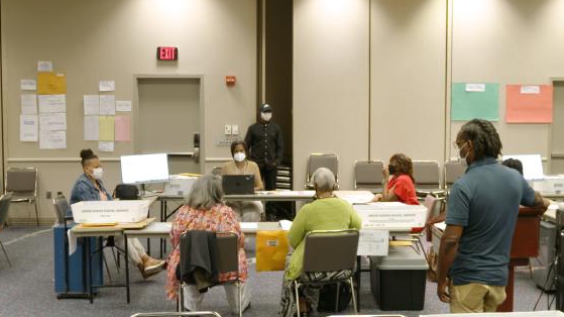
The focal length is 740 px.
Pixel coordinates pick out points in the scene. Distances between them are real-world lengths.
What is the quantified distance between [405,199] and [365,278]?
3.06 ft

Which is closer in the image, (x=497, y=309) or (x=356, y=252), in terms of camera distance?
(x=497, y=309)

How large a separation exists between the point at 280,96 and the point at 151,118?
1.94m

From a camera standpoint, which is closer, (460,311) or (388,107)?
(460,311)

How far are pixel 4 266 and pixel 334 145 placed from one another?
4.78 m

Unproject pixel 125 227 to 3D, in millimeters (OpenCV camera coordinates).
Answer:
(-1309, 581, 6262)

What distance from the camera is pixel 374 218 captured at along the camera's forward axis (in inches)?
239

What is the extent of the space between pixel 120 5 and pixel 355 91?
358 cm

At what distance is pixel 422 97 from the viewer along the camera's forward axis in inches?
420

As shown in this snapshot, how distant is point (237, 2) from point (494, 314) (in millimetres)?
8444

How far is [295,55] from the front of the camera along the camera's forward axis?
417 inches

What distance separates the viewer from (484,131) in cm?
368

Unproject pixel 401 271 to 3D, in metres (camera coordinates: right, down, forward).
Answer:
(0.99, 0.94, 6.06)

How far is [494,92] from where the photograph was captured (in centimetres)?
1067

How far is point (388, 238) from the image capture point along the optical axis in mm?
5999

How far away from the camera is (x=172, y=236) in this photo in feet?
18.1

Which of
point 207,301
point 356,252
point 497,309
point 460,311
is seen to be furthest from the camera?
point 207,301

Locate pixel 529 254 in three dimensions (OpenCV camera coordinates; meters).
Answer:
(1.56, 0.61, 4.56)

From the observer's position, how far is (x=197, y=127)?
35.9 ft

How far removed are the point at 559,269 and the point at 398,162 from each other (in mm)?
2399

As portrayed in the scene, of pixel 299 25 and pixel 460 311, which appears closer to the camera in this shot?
pixel 460 311

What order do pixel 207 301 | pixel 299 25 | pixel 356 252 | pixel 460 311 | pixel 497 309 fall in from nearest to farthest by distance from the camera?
1. pixel 460 311
2. pixel 497 309
3. pixel 356 252
4. pixel 207 301
5. pixel 299 25

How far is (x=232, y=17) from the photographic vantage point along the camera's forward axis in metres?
10.6
